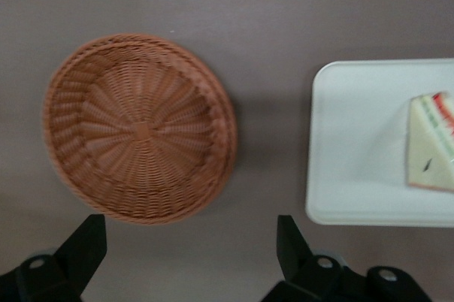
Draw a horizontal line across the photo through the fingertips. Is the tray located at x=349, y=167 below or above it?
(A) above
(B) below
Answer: A
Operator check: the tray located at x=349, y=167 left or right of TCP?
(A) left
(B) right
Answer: B
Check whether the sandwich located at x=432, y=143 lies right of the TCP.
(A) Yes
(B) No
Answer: A
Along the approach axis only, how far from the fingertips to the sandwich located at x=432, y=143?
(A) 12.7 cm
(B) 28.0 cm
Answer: B
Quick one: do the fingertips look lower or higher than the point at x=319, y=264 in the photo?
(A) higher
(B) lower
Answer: A
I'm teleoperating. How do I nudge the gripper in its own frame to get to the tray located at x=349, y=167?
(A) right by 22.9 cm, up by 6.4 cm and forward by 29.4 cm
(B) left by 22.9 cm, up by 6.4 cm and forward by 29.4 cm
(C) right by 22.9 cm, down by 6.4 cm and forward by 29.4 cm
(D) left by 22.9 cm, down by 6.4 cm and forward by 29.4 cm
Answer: C
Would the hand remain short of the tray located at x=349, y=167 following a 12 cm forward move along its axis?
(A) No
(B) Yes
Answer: B
